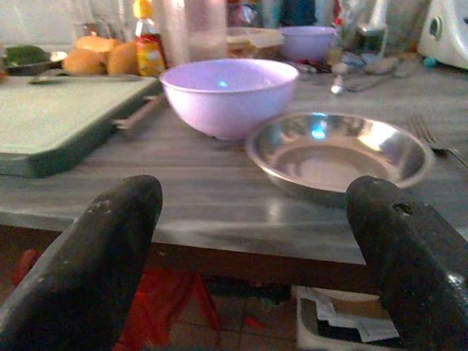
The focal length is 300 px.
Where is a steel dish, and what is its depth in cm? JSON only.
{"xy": [338, 153], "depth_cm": 27.3}
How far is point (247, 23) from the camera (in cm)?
67.9
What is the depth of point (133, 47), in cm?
52.9
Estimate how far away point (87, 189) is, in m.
0.254
